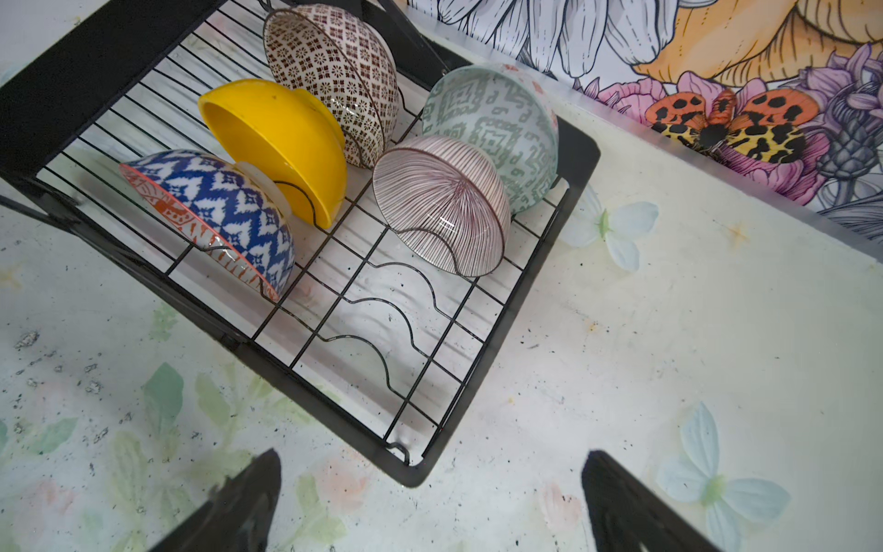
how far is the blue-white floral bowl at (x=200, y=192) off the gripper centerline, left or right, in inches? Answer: 5.0 inches left
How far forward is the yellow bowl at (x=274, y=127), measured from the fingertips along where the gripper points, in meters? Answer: roughly 0.153 meters
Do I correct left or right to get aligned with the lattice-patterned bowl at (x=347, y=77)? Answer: left
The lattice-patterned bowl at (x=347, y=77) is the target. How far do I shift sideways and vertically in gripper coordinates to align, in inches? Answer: 2.3 inches left, 4.6 inches up
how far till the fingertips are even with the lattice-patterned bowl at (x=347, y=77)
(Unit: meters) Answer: roughly 0.204 meters
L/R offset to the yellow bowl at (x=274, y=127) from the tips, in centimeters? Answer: 9.5 centimeters left
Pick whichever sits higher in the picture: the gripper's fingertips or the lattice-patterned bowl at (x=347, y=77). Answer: the lattice-patterned bowl at (x=347, y=77)
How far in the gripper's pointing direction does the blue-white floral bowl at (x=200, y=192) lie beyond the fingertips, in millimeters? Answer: roughly 119 millimeters
